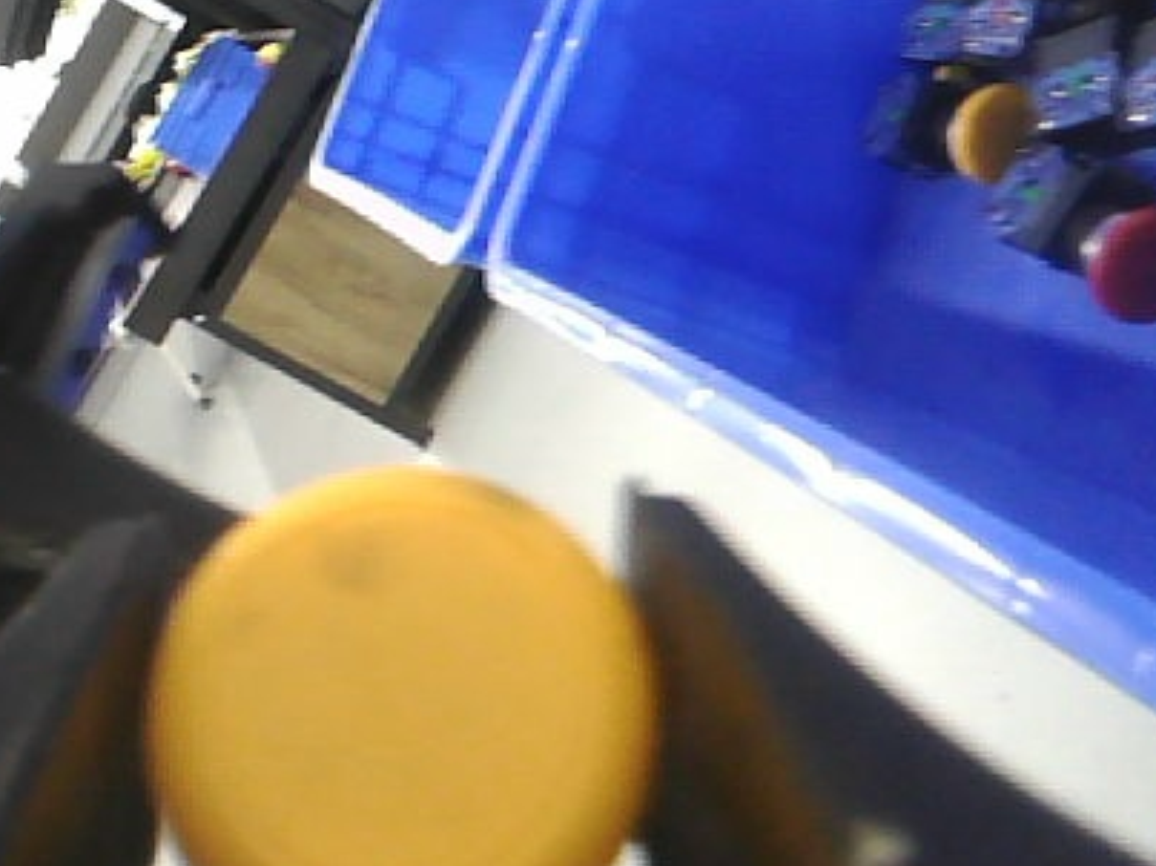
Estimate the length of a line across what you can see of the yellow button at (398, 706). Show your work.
Actual span: about 3.4 cm
Opposite edges: (153, 706), (652, 706)
Span in pixels = 652 - 153 = 499 px
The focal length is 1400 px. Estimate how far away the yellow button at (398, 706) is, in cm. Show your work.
Distance = focal length * actual span / span in pixels = 1400 * 3.4 / 499 = 9.5 cm
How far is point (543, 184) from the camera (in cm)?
57.9
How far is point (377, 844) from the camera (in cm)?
9.3
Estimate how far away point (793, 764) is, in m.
0.08
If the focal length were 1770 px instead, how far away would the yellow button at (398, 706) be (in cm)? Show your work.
Distance = focal length * actual span / span in pixels = 1770 * 3.4 / 499 = 12.1 cm
